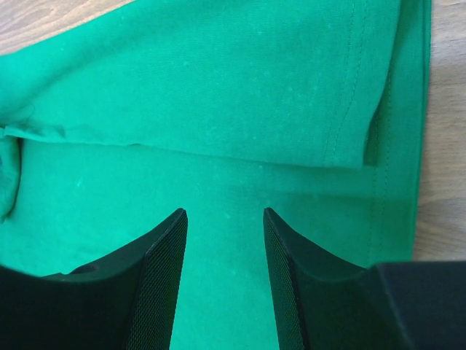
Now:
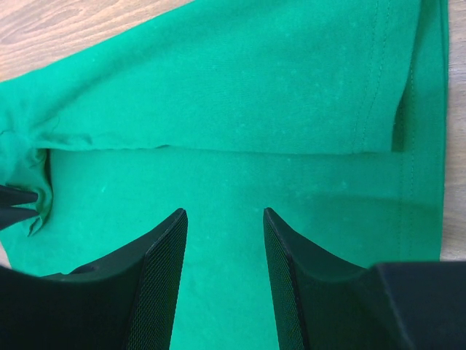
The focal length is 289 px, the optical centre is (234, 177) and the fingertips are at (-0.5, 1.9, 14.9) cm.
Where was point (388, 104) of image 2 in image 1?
[361, 117]
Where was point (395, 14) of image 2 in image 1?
[372, 18]
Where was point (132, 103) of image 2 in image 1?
[104, 96]
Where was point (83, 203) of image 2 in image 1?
[59, 195]
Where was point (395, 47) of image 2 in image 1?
[372, 53]
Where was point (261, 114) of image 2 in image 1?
[232, 117]
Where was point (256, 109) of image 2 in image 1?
[228, 112]
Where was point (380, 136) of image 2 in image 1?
[351, 152]
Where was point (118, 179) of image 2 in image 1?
[92, 174]
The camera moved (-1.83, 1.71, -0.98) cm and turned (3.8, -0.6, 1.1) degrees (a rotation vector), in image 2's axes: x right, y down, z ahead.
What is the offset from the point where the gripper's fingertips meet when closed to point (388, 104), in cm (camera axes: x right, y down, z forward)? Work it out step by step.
In image 1: (361, 117)
Lens distortion: small
With the camera's turn undone = (361, 117) rotated by (-3.8, 0.6, -1.1) degrees = (362, 134)
Disparity in y = 134 - 104 = 30 px
Pixels from centre = 134 - 177 = -43 px
Depth = (focal length × move down - pixels from centre × move ahead) / disparity = (289 × 1.71 - (-43) × (-0.98)) / 30 = (494.19 - 42.14) / 30 = 452.05 / 30 = 15.1 cm
Right of the camera = (x - centre x) × depth / focal length = (388 - 234) × 15.1 / 289 = 8.0 cm
Down from the camera = (y - centre y) × depth / focal length = (104 - 177) × 15.1 / 289 = -3.8 cm
From the fingertips = (right, down, depth) - fingertips = (8.0, -3.8, 15.1) - (-0.5, 1.9, 14.9) = (8.5, -5.7, 0.2) cm
Would closing now pinch that exact spot? no
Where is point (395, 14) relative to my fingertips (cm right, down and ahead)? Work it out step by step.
In image 1: (372, 18)
Lens distortion: small
With the camera's turn undone = (372, 18) rotated by (-3.8, 0.6, -1.1) degrees = (368, 39)
Disparity in x = 368 - 395 = -27 px
Pixels from centre = 368 - 234 = 134 px
Depth = (focal length × move right - pixels from centre × move ahead) / disparity = (289 × (-1.83) - 134 × (-0.98)) / (-27) = (-528.87 - (-131.32)) / (-27) = -397.55 / (-27) = 14.7 cm
Right of the camera ≈ 8.3 cm
Down from the camera ≈ -8.4 cm
From the fingertips = (right, down, depth) - fingertips = (8.3, -8.4, 14.7) - (-0.5, 1.9, 14.9) = (8.8, -10.3, -0.2) cm
Would closing now pinch that exact spot? no
